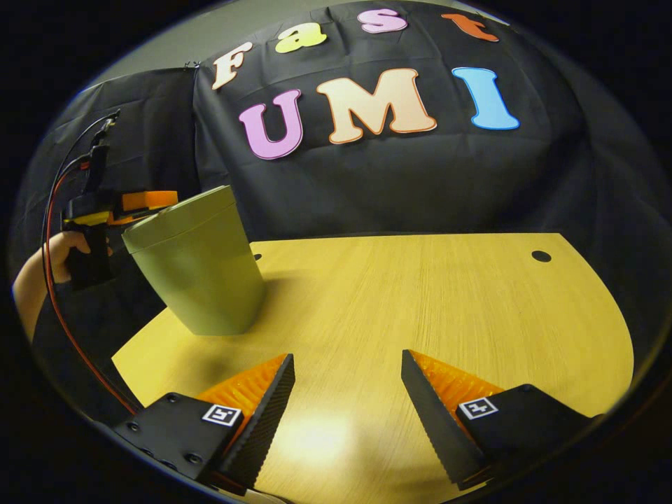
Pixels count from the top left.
Query: Say which is more distant from the camera: point x=521, y=262 or the garbage bin at x=198, y=269.
[A] the garbage bin at x=198, y=269 [B] point x=521, y=262
Result: B
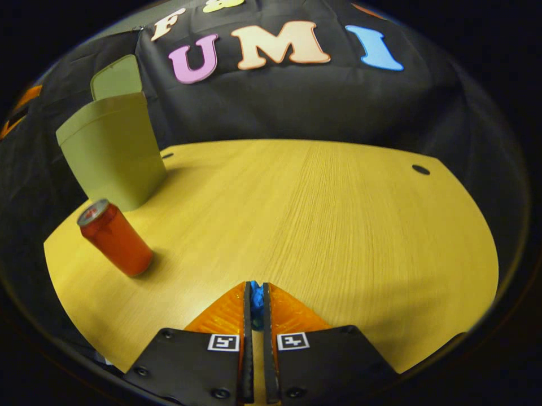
Query: Say which is more distant from the camera: point x=236, y=193 or point x=292, y=352.
[A] point x=236, y=193 [B] point x=292, y=352
Result: A
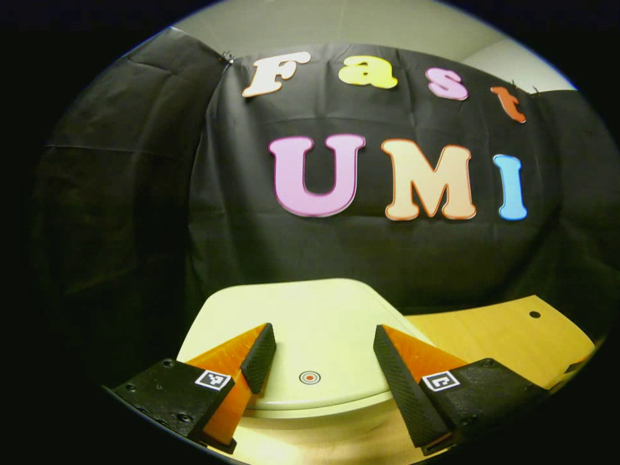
Query: Say which is more distant from the camera: point x=293, y=190 or point x=429, y=359.
[A] point x=293, y=190 [B] point x=429, y=359
Result: A
